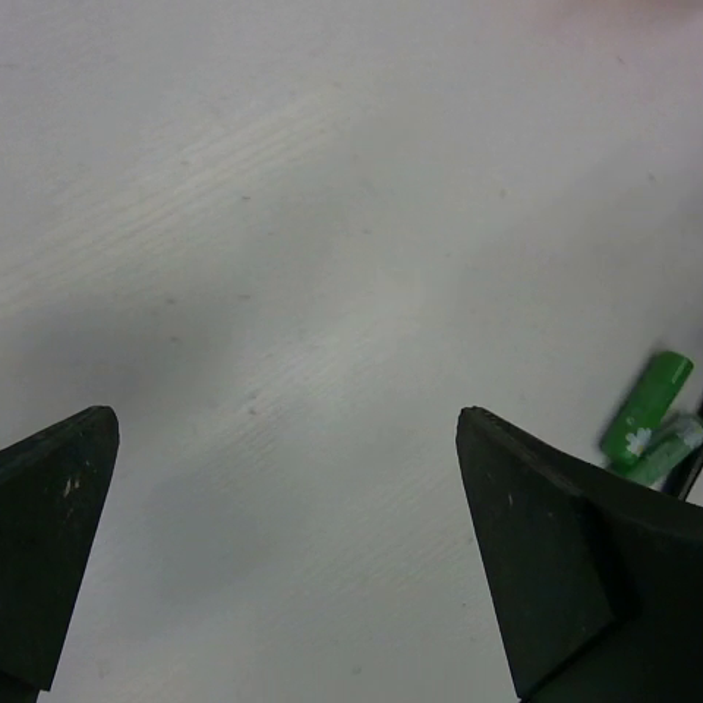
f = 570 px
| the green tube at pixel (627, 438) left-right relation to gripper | right |
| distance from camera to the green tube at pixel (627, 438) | 0.307 metres |
